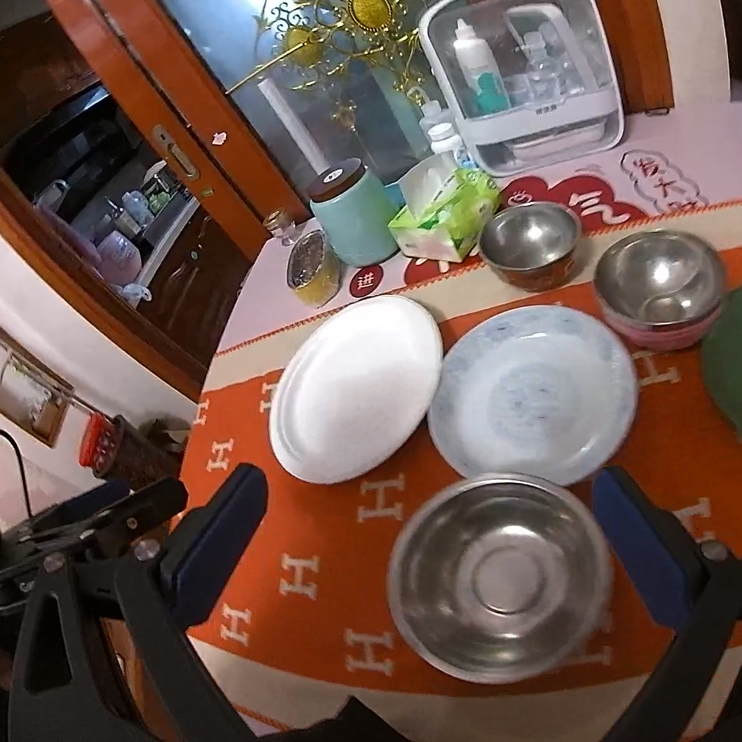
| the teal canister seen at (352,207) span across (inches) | 4 |
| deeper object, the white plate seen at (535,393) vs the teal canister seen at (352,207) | teal canister |
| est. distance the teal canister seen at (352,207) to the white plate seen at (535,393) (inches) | 13 |
